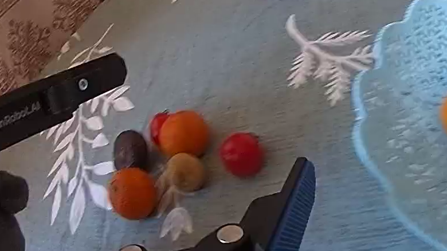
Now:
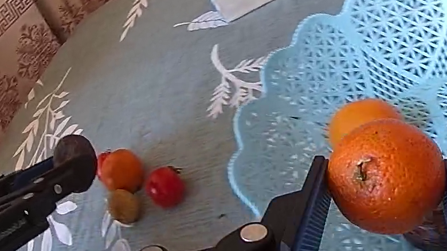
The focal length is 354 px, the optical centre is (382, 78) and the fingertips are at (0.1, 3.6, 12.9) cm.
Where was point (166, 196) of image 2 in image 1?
[245, 163]
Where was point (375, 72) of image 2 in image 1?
out of view
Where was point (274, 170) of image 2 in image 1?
[390, 143]
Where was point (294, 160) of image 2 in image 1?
[406, 135]
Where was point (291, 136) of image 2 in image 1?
[402, 111]
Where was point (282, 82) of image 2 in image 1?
[394, 57]
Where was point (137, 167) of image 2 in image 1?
[204, 131]
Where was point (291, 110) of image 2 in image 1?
[401, 86]
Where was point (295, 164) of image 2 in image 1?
[407, 139]
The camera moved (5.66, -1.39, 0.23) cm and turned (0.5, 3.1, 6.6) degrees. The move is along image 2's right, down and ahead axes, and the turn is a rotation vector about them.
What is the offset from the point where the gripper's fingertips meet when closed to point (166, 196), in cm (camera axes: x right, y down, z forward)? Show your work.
In image 1: (245, 163)
Lens distortion: too large to triangulate
Depth by eye ≈ 19.9 cm
Right of the camera ≈ -14.8 cm
Down from the camera ≈ 8.0 cm
From the fingertips = (right, down, depth) − fingertips = (-14.8, 8.0, 19.9) − (0.1, 3.6, 12.9) = (-14.9, 4.4, 7.0) cm
Between the fingers? no
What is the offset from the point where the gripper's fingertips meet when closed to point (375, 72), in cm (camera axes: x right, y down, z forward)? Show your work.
In image 1: out of view, so can't triangulate
Depth by eye ≈ 24.3 cm
Right of the camera = (x − centre x) × depth ÷ focal length = (375 − 382) × 24.3 ÷ 354 = -0.5 cm
Down from the camera = (y − centre y) × depth ÷ focal length = (72 − 78) × 24.3 ÷ 354 = -0.4 cm
From the fingertips = (right, down, depth) − fingertips = (-0.5, -0.4, 24.3) − (0.1, 3.6, 12.9) = (-0.6, -4.0, 11.4) cm
Between the fingers? no
